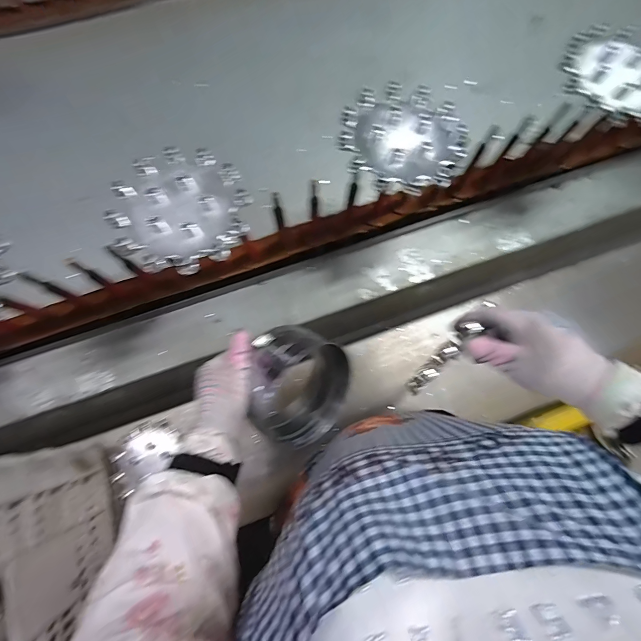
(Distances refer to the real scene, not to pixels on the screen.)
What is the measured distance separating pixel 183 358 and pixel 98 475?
30.8cm

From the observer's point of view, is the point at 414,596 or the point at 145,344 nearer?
the point at 414,596

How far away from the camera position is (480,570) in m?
0.179

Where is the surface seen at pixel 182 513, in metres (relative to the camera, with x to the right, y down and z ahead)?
(-0.129, 0.180, 0.321)

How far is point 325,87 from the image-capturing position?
0.699 meters

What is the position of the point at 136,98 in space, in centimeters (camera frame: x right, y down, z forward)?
(-35.5, -42.7, 66.2)

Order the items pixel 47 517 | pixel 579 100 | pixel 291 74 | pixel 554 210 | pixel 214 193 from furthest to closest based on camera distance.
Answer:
pixel 291 74, pixel 554 210, pixel 47 517, pixel 579 100, pixel 214 193

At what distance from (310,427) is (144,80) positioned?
709mm

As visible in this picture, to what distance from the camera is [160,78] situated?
2.175 feet

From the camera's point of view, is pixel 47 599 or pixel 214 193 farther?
pixel 47 599

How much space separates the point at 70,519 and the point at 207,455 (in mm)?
385

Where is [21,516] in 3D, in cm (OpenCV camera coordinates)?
(-39.7, 26.0, 45.7)

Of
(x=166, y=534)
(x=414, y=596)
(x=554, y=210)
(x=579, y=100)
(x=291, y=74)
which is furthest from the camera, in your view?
(x=291, y=74)

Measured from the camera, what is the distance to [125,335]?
1.726 ft

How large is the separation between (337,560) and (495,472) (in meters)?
0.113

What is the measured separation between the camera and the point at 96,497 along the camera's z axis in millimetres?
611

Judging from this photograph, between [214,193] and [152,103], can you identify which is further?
[152,103]

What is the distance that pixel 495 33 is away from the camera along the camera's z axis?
2.325 feet

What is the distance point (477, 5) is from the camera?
74.2cm

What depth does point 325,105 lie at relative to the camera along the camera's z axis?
708 mm

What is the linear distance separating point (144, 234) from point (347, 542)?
1.150 feet

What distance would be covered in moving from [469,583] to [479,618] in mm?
14

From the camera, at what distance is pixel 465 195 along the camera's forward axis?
1.888ft
